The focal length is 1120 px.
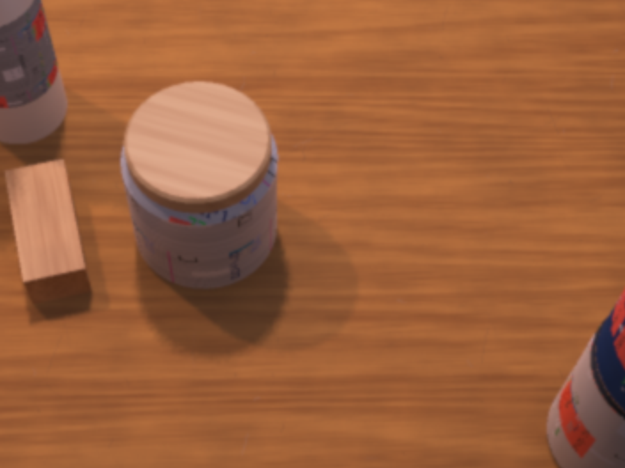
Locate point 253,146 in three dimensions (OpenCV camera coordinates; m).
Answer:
(-0.033, -0.049, 0.621)

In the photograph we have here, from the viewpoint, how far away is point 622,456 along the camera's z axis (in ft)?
1.89

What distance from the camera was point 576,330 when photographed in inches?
26.95

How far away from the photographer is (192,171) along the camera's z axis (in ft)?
2.00

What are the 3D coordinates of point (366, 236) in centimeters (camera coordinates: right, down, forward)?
(3.5, 0.2, 71.3)

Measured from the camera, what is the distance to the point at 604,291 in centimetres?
69.9

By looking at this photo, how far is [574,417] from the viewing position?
593mm

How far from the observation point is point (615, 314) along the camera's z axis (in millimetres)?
523

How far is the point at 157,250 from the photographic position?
65.9cm

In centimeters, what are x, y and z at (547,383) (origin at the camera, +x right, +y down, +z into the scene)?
(14.1, 9.0, 66.6)

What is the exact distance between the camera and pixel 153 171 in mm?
610

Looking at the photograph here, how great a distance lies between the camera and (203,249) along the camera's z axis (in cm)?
64.0
